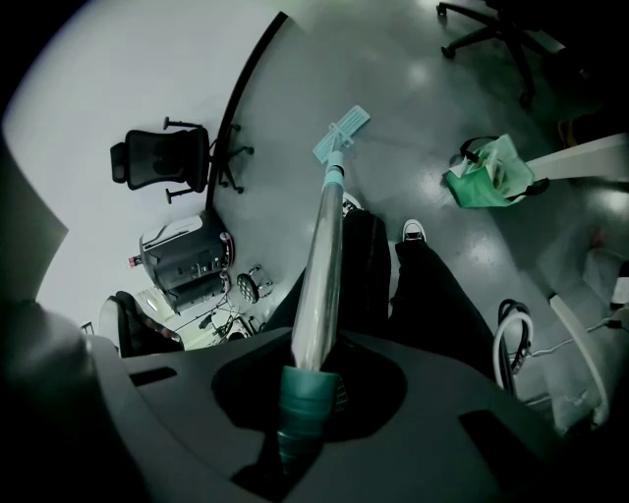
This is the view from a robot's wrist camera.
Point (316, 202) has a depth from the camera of 89.6 centimeters.
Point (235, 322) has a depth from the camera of 272.8 centimeters.
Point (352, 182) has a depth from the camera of 73.2 centimeters.
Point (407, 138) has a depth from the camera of 50.7 centimeters.
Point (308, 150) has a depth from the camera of 81.3 centimeters.
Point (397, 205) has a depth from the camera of 64.1 centimeters.
